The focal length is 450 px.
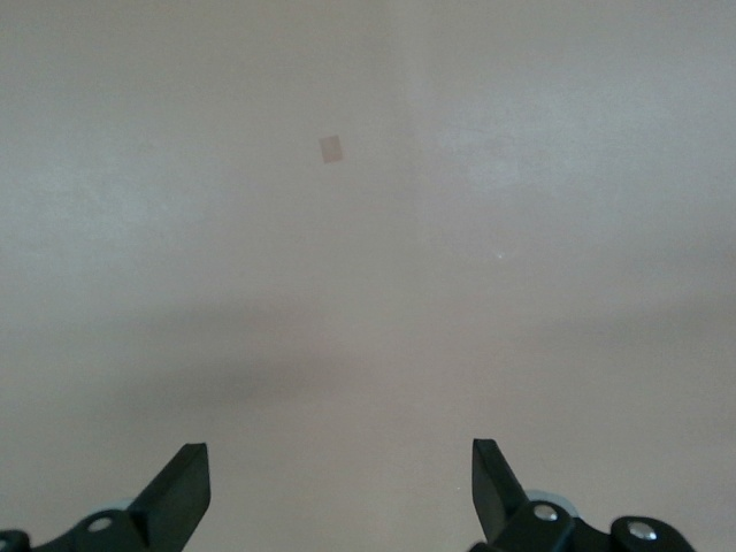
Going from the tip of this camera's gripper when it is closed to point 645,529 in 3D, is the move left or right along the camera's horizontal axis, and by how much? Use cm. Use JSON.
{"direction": "right", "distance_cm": 6.9}

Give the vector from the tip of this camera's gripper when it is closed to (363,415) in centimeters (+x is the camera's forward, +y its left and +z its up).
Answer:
(42.2, 0.0, -11.5)

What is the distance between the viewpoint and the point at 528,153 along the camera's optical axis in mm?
540

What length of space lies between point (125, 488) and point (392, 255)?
0.477 meters

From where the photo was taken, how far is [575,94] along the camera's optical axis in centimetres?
53.0

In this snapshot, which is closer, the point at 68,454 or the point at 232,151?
the point at 232,151

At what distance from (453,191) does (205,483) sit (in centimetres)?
46.2

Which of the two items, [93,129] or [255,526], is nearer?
[93,129]

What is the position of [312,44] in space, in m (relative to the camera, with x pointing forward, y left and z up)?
(0.520, 0.070, 0.278)

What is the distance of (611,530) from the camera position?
0.101 m

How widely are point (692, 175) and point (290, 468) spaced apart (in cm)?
63.5

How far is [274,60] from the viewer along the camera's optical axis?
0.522 metres

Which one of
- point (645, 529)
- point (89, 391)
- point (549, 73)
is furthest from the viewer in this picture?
point (89, 391)

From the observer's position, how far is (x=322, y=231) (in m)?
0.551

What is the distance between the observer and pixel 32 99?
52.5 cm

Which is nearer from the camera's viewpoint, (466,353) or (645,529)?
(645,529)

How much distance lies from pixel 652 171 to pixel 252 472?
0.642 meters

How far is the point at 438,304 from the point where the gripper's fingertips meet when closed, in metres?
0.414

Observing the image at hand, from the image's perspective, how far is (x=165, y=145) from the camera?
534mm

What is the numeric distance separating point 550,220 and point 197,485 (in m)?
0.515

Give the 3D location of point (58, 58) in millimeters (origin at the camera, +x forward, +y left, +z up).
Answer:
(519, 368, 262)

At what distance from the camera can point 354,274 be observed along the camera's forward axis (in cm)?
55.9

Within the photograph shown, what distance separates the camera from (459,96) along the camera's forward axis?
52.9 centimetres

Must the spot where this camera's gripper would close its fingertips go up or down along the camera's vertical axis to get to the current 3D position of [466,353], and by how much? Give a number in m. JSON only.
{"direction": "down", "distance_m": 0.031}

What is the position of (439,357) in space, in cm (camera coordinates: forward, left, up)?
(57.5, -8.8, -9.8)

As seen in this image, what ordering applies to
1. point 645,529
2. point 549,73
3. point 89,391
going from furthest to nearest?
point 89,391
point 549,73
point 645,529

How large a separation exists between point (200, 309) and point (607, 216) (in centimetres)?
52.4
